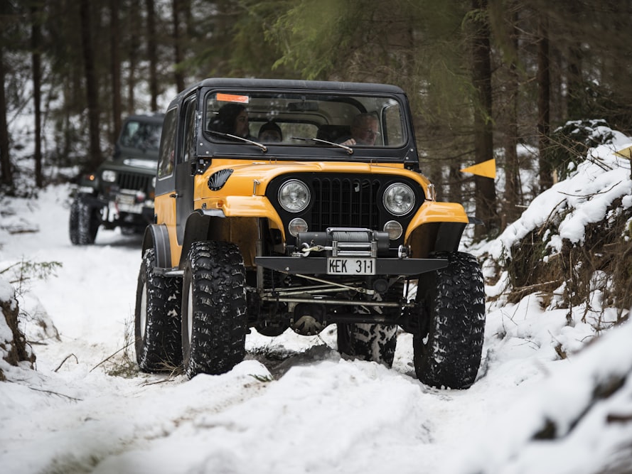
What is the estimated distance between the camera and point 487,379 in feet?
36.7

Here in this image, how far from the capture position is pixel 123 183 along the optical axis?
30297 millimetres

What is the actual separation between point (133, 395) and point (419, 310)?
2457 millimetres

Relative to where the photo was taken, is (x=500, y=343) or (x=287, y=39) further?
(x=287, y=39)

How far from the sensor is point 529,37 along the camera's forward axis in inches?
841

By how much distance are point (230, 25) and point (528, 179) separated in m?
18.3

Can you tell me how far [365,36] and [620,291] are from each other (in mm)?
10862

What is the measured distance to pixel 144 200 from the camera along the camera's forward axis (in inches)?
1174

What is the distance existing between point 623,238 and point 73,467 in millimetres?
5787

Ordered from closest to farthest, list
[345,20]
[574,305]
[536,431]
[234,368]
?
[536,431], [234,368], [574,305], [345,20]

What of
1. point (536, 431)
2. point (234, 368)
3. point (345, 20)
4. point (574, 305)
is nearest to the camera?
point (536, 431)

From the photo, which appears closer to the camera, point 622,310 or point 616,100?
point 622,310

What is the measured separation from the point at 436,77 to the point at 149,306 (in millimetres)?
6825

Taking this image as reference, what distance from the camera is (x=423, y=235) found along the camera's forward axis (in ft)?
39.2

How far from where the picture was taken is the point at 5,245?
3299cm

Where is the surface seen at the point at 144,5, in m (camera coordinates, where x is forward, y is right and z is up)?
(58.52, -5.95, 8.05)

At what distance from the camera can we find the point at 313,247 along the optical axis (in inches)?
412

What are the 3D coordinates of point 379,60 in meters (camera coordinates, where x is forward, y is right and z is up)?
(21.18, 0.81, 2.23)

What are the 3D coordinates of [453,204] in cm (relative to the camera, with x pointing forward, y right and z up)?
(1116, 92, 22)

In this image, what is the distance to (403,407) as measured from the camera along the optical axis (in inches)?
336

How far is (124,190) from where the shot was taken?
30.2 m

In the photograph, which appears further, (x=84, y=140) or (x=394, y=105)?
(x=84, y=140)

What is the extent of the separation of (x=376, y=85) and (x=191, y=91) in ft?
4.78
